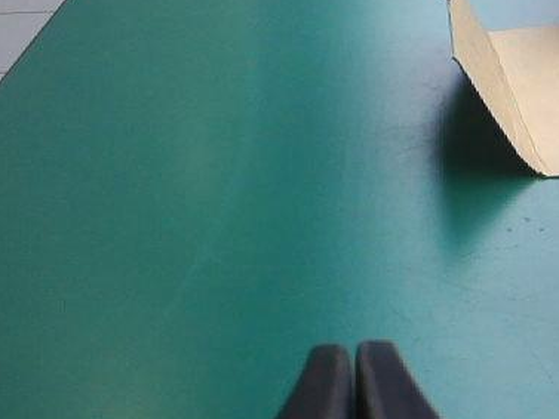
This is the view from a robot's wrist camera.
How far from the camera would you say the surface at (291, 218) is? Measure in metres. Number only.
0.416
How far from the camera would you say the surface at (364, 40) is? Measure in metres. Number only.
0.567
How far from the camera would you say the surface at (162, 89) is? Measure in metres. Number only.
0.543
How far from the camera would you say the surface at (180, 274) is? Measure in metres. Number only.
0.392
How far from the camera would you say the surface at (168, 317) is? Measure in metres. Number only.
0.370
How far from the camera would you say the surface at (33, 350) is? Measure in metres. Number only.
0.365
